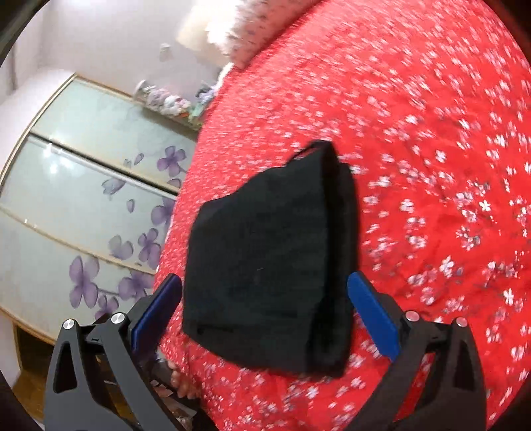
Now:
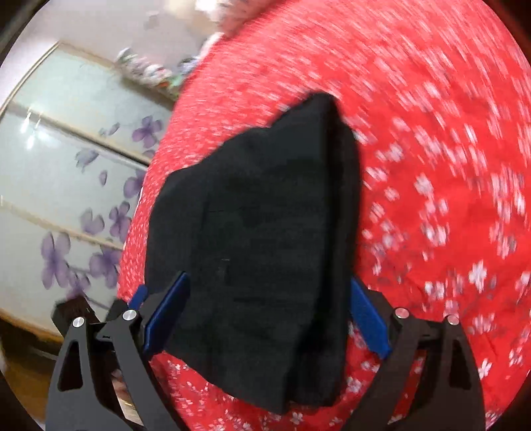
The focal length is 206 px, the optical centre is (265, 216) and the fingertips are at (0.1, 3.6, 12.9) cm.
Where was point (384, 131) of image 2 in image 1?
[373, 163]
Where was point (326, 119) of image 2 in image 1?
[323, 164]
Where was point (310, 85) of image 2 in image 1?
[315, 123]
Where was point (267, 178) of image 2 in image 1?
[284, 208]
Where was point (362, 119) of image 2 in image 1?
[356, 153]
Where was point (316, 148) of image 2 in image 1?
[318, 186]
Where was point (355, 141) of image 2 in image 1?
[351, 172]
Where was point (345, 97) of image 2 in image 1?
[343, 134]
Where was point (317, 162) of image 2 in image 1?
[319, 196]
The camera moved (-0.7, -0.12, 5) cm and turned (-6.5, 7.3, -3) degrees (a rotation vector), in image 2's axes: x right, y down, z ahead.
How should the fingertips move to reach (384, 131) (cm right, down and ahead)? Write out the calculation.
In image 1: (373, 163)
Lens distortion: too large to triangulate
Depth ≈ 13.0 cm
Right of the camera ≈ 9.2 cm
Down from the camera ≈ -6.6 cm
Offset = (right, down, depth) − fingertips = (9.2, -6.6, 13.0) − (0.1, 3.6, 12.9) = (9.1, -10.2, 0.1) cm
Between the fingers? no
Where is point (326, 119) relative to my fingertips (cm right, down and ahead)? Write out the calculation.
In image 1: (323, 164)
Lens distortion: large, but it mostly cancels out here
Without the rotation = (323, 164) rotated by (6.5, -7.3, 3) degrees = (300, 143)
Parallax in x = 300 − 326 = -26 px
Pixels from centre = 300 − 265 = 35 px
Depth = (focal length × move right − pixels from centre × move ahead) ÷ parallax = (206 × (-0.7) − 35 × 5) ÷ (-26) = (-144.2 − 175) ÷ (-26) = -319.2 ÷ (-26) = 12.3 cm
Right of the camera ≈ 4.1 cm
Down from the camera ≈ -6.5 cm
Offset = (right, down, depth) − fingertips = (4.1, -6.5, 12.3) − (0.1, 3.6, 12.9) = (4.0, -10.1, -0.6) cm
Between the fingers? no
